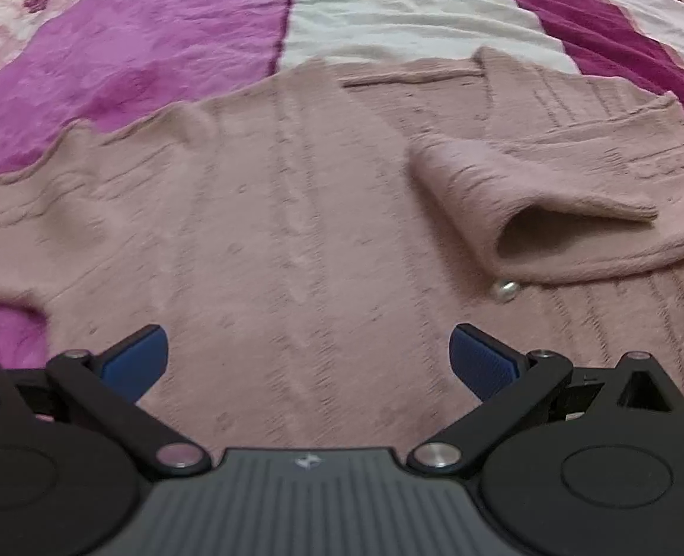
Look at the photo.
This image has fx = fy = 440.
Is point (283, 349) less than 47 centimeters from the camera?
Yes
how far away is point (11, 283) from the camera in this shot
21.4 centimeters
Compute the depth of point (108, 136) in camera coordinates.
31.1 centimeters
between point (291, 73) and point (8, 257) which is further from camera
Point (291, 73)
